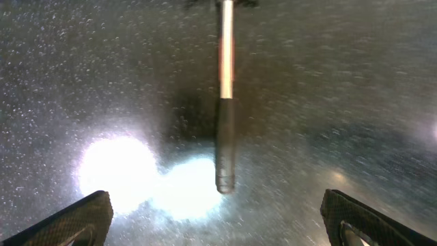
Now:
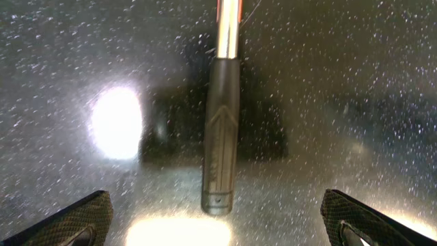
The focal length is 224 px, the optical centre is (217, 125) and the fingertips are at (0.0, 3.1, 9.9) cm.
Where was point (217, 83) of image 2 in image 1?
[224, 115]
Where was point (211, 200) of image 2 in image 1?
[221, 181]
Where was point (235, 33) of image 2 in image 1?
[232, 80]
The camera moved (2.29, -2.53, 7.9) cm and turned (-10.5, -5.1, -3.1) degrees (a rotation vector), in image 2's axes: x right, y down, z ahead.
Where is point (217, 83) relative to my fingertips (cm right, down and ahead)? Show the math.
Match in image 1: (224, 115)
Lens distortion: small
Without the rotation = (224, 115) rotated by (10.5, 5.1, 3.1) degrees = (246, 74)
Parallax in x = 246 - 217 = 29 px
Pixels from centre = 246 - 217 = 29 px
Depth = (focal length * move right - pixels from centre * move ahead) / parallax = (224 * 2.29 - 29 * 7.9) / 29 = (512.96 - 229.1) / 29 = 283.86 / 29 = 9.8 cm
Right of the camera = (x - centre x) * depth / focal length = (217 - 217) * 9.8 / 224 = 0.0 cm
Down from the camera = (y - centre y) * depth / focal length = (83 - 125) * 9.8 / 224 = -1.8 cm
From the fingertips = (right, down, depth) - fingertips = (0.0, -1.8, 9.8) - (0.0, 3.1, 9.9) = (0.0, -4.9, -0.1) cm
Between the fingers? no
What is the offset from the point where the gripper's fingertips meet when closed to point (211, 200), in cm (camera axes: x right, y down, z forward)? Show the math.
Match in image 1: (221, 181)
Lens distortion: small
Without the rotation = (221, 181) rotated by (10.5, 5.1, 3.1) degrees = (239, 140)
Parallax in y = 140 - 200 = -60 px
Pixels from centre = 140 - 125 = 15 px
Depth = (focal length * move down - pixels from centre * move ahead) / parallax = (224 * (-2.53) - 15 * 7.9) / (-60) = (-566.72 - 118.5) / (-60) = -685.22 / (-60) = 11.4 cm
Right of the camera = (x - centre x) * depth / focal length = (211 - 217) * 11.4 / 224 = -0.3 cm
Down from the camera = (y - centre y) * depth / focal length = (200 - 125) * 11.4 / 224 = 3.8 cm
From the fingertips = (right, down, depth) - fingertips = (-0.3, 3.8, 11.4) - (0.0, 3.1, 9.9) = (-0.3, 0.7, 1.5) cm
Between the fingers? maybe
